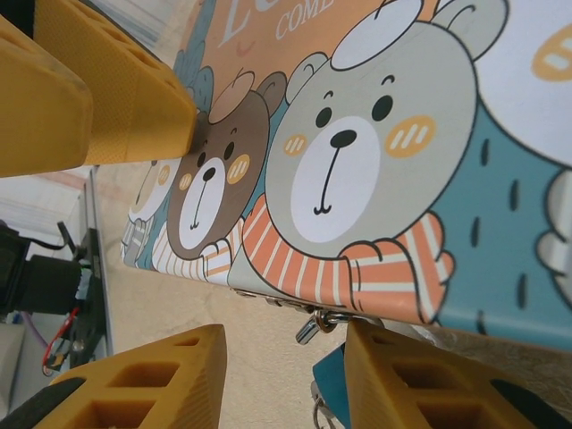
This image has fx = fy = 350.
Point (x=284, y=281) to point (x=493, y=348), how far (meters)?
0.072 meters

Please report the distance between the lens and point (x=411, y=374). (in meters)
0.073 meters

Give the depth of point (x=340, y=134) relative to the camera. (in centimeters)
5.9 centimeters

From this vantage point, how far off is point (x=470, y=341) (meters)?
0.099 meters

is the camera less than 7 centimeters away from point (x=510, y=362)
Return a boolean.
false

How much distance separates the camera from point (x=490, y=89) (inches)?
1.7 inches

